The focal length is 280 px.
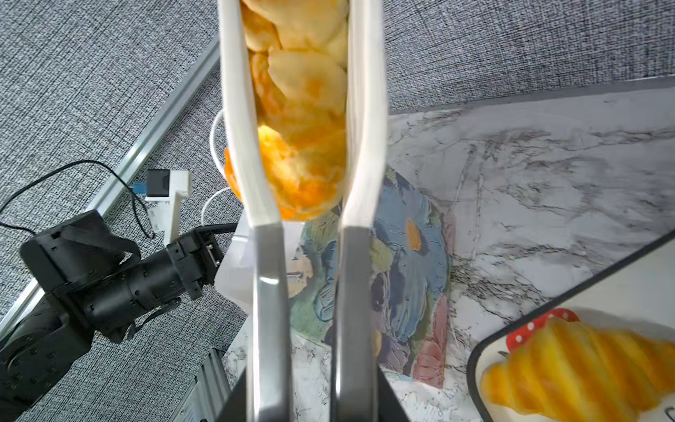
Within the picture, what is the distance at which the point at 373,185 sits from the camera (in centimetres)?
7.0

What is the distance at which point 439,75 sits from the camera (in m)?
0.59

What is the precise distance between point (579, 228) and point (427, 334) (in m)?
0.21

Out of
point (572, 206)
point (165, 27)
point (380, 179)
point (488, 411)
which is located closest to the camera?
point (380, 179)

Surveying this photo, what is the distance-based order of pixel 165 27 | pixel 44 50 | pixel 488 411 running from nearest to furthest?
pixel 488 411
pixel 44 50
pixel 165 27

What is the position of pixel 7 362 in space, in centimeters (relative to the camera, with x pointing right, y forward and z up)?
(-30.7, 23.4, -13.3)

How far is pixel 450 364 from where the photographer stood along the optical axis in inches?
13.87

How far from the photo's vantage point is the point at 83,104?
1.556 feet

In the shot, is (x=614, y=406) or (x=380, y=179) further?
(x=614, y=406)

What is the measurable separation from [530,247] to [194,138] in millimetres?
641

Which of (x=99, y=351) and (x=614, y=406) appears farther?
(x=99, y=351)

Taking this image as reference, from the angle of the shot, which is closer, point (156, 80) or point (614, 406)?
point (614, 406)

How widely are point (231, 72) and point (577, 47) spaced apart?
53.9cm

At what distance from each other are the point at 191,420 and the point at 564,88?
935 millimetres

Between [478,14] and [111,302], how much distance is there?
2.070 ft

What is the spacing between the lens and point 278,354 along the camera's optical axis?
61 mm

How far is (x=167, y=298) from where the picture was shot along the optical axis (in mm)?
304

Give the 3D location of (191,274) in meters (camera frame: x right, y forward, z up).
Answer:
(-0.161, 0.291, -0.065)

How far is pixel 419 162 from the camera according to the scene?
566mm

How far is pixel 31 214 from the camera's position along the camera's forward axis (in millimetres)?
459

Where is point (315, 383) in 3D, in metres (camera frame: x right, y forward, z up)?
(-0.038, 0.457, -0.264)

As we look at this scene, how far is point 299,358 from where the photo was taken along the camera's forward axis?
0.50 metres

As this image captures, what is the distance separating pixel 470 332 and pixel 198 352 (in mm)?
643
